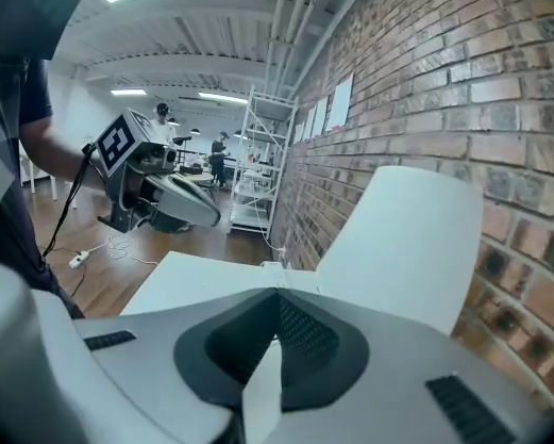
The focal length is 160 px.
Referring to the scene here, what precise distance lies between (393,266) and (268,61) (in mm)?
2806

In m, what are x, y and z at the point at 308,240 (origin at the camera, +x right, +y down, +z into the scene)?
(0.184, 0.107, 0.921)

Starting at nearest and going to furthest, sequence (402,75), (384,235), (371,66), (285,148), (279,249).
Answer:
(384,235), (402,75), (371,66), (279,249), (285,148)

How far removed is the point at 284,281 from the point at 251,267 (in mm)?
122

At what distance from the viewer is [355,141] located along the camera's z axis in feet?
1.84

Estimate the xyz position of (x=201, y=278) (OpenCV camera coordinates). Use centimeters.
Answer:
(-21.1, 16.2, 42.2)

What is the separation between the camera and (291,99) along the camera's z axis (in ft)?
8.02

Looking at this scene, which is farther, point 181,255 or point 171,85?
point 171,85

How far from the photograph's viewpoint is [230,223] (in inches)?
86.92

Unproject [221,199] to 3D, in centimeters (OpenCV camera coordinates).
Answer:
(-123.7, -48.5, 343.8)

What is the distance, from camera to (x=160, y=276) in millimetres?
378

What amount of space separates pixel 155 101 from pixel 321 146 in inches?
195.46

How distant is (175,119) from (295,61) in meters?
3.48

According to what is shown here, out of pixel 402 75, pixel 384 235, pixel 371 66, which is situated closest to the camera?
pixel 384 235

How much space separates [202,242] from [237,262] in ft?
1.78

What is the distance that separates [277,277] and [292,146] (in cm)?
163.7

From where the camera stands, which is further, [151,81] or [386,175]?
[151,81]

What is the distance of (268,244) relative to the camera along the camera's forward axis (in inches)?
86.15

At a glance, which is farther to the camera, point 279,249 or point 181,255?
point 279,249

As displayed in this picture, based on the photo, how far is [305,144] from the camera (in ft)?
4.07

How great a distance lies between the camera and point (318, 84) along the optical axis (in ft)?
3.49

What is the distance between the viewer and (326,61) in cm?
89.6

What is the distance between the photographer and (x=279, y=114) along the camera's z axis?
2.12 meters
